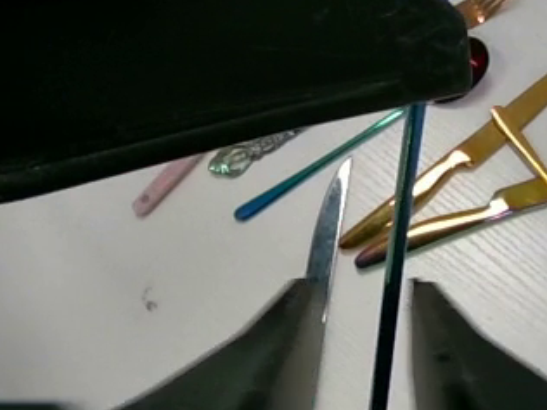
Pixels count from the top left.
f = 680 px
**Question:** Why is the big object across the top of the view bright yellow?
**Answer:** It isn't yellow; the big object across the top is black.

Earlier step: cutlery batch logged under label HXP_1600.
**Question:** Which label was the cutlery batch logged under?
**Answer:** HXP_1600

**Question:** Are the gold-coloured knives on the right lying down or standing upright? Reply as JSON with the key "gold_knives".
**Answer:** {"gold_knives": "lying down"}

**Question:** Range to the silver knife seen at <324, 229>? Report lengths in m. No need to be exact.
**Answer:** Looks like 0.46 metres.

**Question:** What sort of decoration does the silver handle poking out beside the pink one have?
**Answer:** It has an ornate, raised scroll-like design.

